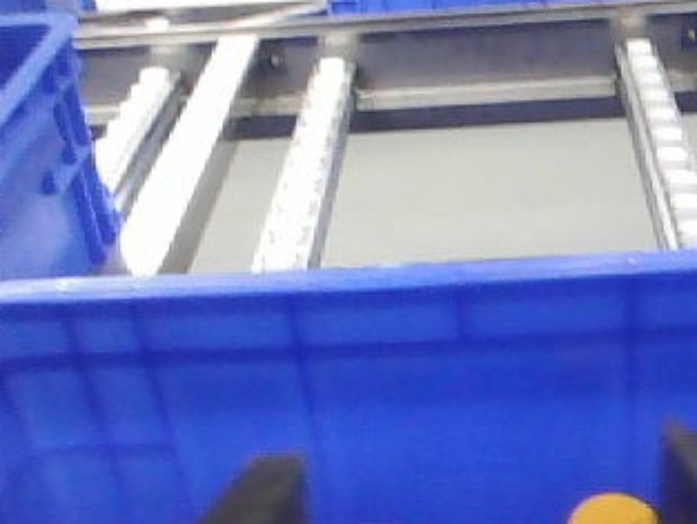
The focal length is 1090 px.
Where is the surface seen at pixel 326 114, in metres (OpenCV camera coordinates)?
(-0.020, -0.134, 1.003)

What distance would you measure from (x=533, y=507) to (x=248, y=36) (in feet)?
2.393

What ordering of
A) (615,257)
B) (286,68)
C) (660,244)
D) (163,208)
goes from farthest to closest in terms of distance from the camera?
(286,68) > (163,208) > (660,244) > (615,257)

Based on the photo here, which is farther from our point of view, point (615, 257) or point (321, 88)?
point (321, 88)

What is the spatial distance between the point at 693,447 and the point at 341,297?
347 millimetres

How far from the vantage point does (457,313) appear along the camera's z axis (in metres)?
0.449

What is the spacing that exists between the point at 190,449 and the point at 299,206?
37.6 cm

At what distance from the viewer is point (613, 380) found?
0.460 metres

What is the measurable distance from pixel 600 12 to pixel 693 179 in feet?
1.100

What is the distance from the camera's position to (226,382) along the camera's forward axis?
1.572ft

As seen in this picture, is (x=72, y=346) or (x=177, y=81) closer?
(x=72, y=346)

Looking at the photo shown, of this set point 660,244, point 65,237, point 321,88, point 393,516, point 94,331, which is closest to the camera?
point 94,331

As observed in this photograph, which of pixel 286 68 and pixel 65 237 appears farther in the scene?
pixel 286 68

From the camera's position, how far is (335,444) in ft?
1.616

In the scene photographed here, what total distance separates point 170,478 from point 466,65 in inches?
27.43

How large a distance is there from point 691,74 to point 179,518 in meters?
0.737

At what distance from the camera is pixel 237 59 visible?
1.075m

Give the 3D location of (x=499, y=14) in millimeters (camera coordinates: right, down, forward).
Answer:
(153, -252, 1099)

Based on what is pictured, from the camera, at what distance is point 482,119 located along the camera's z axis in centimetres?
110.3

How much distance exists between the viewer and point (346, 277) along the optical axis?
454mm

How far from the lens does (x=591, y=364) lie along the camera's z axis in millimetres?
457

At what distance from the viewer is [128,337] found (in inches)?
18.57

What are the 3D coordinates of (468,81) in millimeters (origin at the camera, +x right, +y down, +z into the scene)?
(123, -186, 1116)
